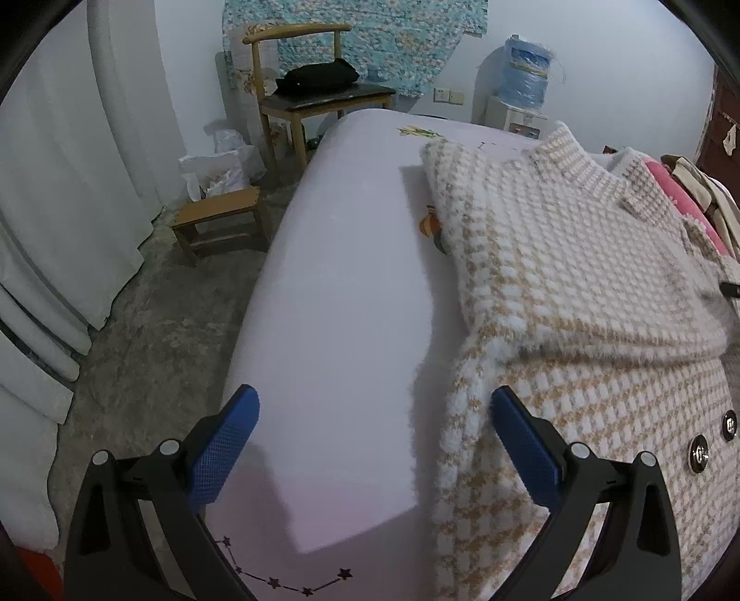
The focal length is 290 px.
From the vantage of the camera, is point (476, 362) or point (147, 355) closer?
point (476, 362)

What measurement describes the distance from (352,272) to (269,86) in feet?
3.777

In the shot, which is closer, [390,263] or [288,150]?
[390,263]

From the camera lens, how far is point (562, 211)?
0.168 m

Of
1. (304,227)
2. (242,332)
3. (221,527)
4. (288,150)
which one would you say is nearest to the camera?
(221,527)

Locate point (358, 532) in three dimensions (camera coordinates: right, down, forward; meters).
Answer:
(-0.004, 0.079, 0.079)

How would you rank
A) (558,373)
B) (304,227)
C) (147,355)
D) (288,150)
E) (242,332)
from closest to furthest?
(558,373) → (242,332) → (304,227) → (147,355) → (288,150)

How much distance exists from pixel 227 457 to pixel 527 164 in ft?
0.972

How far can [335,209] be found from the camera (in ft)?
0.596

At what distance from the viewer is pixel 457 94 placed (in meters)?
1.078

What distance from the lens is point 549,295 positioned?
113mm

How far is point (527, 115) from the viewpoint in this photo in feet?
3.100

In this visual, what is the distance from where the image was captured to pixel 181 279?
746 mm

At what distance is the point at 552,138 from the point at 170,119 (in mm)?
1186

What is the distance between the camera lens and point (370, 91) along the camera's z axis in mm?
695

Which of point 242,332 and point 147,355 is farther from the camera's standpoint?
point 147,355

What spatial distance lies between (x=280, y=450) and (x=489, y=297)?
10.5 centimetres

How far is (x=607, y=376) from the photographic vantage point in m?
0.102

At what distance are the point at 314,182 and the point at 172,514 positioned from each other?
0.226 metres

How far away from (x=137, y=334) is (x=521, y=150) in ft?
3.247

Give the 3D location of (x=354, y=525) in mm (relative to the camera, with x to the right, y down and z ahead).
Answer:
(-6, 77, 80)

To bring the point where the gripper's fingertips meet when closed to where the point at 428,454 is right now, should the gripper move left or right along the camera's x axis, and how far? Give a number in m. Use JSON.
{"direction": "right", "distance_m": 0.022}

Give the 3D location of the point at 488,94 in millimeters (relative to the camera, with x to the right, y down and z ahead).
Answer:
(607, -1111, 1052)

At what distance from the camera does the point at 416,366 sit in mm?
118

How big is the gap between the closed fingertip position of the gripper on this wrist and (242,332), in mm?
71

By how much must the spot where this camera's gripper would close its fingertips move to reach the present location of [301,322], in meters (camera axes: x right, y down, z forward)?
(-0.032, -0.029, 0.000)

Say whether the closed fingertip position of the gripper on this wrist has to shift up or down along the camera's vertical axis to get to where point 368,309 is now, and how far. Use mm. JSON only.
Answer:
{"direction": "up", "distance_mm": 35}
